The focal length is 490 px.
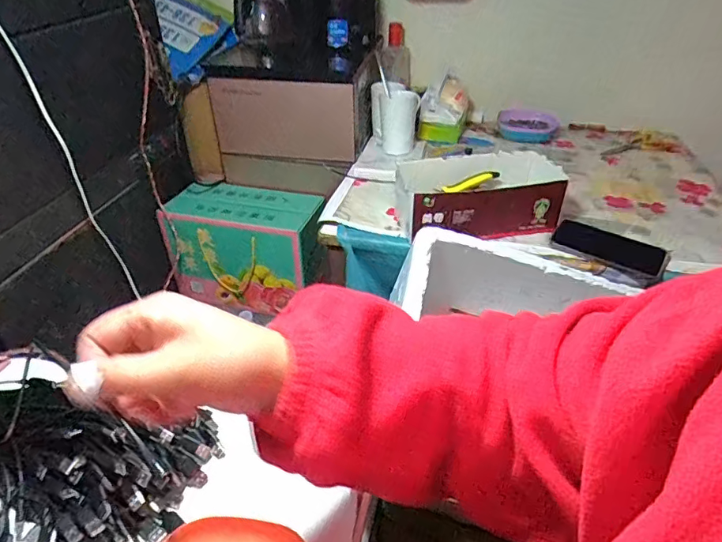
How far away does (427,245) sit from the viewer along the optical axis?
0.701 meters

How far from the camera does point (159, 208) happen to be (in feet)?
3.342

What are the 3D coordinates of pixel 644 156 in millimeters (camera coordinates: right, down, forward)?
(605, -244, 1054)

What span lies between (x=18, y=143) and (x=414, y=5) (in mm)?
849

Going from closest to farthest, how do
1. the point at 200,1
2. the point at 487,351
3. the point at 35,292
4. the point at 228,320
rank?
the point at 228,320 → the point at 487,351 → the point at 35,292 → the point at 200,1

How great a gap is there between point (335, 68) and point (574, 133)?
57.3 cm

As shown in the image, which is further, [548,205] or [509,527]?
[548,205]

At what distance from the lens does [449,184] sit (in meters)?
0.869

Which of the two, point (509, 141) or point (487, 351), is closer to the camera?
point (487, 351)

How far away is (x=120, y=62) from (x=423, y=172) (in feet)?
1.899

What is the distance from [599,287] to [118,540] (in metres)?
0.652

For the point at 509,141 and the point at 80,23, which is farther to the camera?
the point at 509,141

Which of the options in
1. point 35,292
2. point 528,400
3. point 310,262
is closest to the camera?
point 528,400

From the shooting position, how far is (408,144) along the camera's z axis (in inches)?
41.06

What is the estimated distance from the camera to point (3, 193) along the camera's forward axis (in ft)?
2.276

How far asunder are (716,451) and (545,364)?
0.132 metres

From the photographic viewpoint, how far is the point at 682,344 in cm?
23.0

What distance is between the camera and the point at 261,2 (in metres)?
1.046

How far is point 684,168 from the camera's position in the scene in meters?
1.048

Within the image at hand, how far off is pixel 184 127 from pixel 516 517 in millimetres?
1027

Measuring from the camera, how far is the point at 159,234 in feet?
3.441

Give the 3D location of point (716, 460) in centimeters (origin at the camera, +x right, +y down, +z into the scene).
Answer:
(14.9, 7.9, 20.6)

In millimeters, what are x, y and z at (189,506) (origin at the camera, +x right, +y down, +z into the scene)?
(-164, 226, 472)
